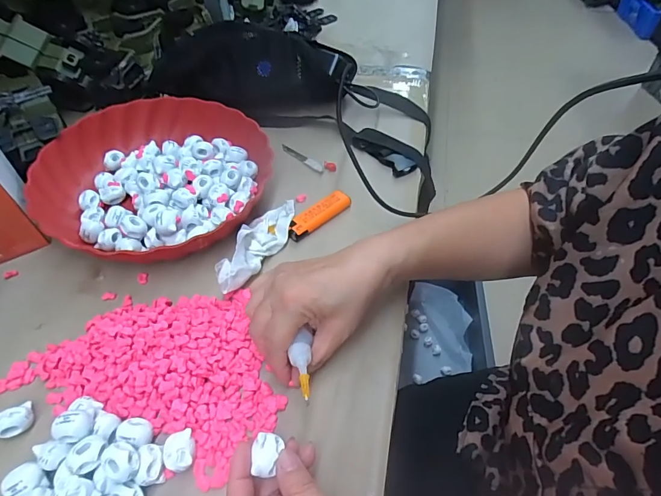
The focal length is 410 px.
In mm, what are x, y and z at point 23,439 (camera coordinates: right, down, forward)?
(-233, 146, 312)

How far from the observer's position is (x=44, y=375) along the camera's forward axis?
1.128 ft

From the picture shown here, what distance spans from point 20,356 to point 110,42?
53.8 centimetres

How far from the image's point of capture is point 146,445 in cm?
29.5

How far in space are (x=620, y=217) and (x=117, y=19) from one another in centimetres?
75.0

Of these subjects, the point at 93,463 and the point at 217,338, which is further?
the point at 217,338

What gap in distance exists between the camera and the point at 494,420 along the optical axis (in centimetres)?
41.4

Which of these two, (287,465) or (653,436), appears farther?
(287,465)

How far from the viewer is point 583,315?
257 millimetres

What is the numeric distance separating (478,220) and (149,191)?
1.094 feet

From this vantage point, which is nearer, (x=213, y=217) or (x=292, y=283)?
(x=292, y=283)

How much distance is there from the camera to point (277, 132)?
1.871 feet

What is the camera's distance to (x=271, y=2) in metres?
0.83

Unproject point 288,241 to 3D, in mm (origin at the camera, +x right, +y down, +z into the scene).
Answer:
(-44, -7, 430)

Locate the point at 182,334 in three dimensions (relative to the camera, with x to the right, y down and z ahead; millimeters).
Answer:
(-126, 73, 348)

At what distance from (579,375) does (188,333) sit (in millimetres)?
289

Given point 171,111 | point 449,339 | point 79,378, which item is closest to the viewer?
point 79,378

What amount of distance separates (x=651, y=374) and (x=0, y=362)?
47.1 cm

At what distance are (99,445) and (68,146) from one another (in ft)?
1.13

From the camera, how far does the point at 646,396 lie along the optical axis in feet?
0.66

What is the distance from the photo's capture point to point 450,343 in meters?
1.13

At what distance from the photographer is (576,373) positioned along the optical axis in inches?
9.36

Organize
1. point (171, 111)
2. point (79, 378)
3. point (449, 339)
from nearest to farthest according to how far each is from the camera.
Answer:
point (79, 378), point (171, 111), point (449, 339)
